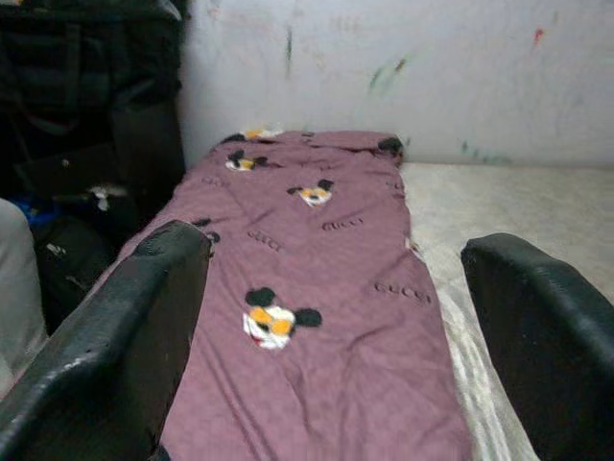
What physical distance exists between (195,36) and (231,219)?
660mm

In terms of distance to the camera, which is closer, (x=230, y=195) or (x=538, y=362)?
(x=538, y=362)

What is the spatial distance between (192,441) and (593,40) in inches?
54.59

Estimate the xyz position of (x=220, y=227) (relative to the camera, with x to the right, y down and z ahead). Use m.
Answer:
(-0.194, -0.002, 0.890)

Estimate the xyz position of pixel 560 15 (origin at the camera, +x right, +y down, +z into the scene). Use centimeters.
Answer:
(70.9, -59.0, 108.9)

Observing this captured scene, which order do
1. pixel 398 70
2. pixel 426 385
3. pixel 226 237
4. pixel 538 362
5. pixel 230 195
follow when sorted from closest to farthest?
pixel 538 362 → pixel 426 385 → pixel 226 237 → pixel 230 195 → pixel 398 70

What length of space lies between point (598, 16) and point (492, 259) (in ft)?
4.54

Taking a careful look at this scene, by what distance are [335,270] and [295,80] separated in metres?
0.74

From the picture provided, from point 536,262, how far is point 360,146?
3.797 ft

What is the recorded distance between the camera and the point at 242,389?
0.52 m

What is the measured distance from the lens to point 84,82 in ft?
3.08

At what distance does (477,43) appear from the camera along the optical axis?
3.744 ft

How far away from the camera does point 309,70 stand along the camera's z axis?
1220mm

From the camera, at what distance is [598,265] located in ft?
2.58

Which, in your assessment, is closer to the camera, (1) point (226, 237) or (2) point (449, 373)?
(2) point (449, 373)

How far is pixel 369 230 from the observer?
2.806 feet

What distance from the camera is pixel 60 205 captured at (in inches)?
44.38

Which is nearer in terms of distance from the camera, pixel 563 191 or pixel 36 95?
pixel 36 95

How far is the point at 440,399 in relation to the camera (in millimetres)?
488

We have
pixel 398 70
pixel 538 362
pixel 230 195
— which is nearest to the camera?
pixel 538 362

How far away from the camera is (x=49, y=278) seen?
1058 millimetres

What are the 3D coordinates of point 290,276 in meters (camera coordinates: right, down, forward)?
(-0.029, 0.089, 0.731)

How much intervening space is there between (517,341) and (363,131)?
124.6cm
